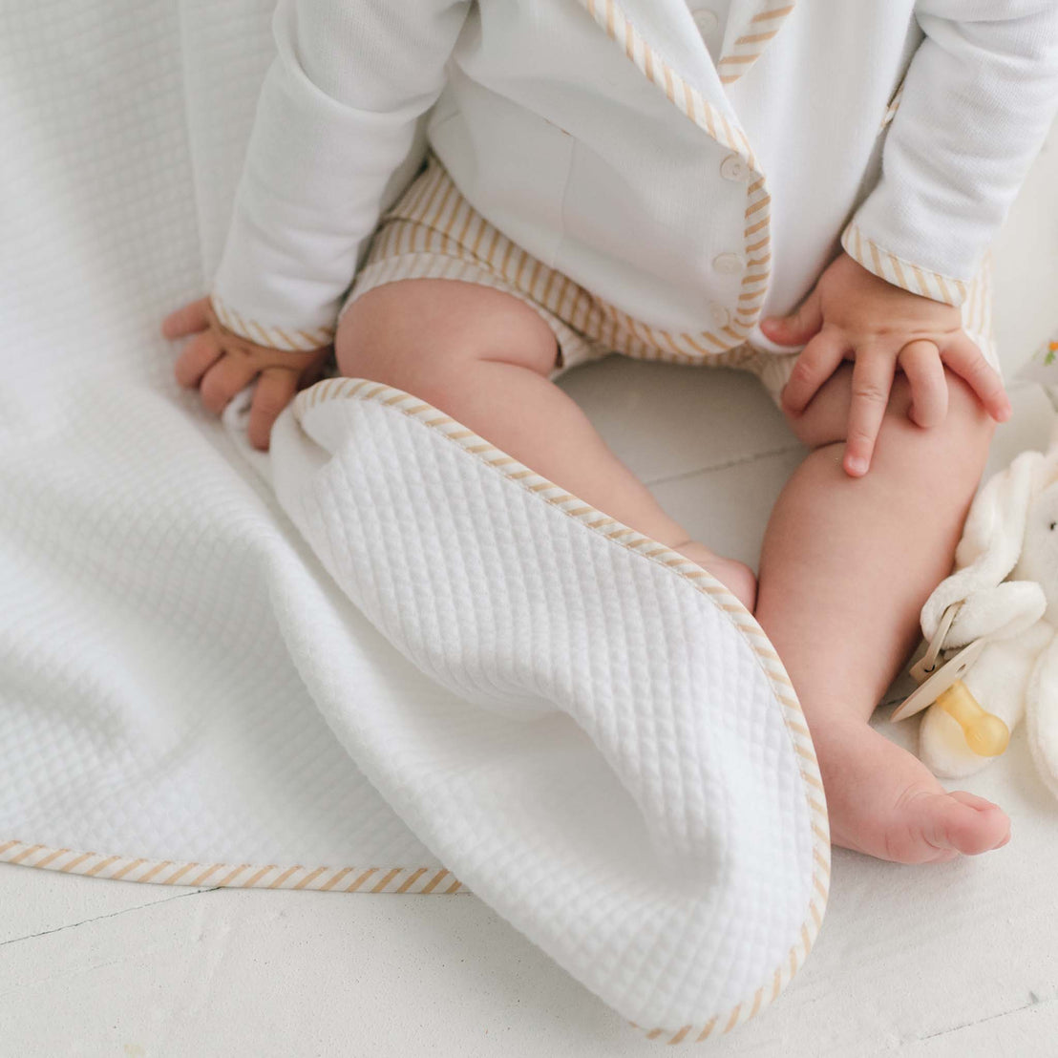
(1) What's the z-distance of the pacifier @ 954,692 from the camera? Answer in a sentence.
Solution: Measured from the camera, the pacifier @ 954,692 is 79.6 centimetres away.
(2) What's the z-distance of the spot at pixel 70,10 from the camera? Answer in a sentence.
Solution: Measured from the camera, the spot at pixel 70,10 is 86.7 centimetres away.
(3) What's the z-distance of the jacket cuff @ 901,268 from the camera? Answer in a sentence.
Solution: Measured from the camera, the jacket cuff @ 901,268 is 82.0 centimetres away.
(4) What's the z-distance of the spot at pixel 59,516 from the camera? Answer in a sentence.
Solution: Measured from the camera, the spot at pixel 59,516 is 86.3 centimetres away.
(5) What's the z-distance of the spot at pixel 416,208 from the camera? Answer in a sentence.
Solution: Measured from the camera, the spot at pixel 416,208 is 90.6 centimetres away.
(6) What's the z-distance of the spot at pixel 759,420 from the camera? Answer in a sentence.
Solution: Measured from the camera, the spot at pixel 759,420 is 93.1 centimetres away.
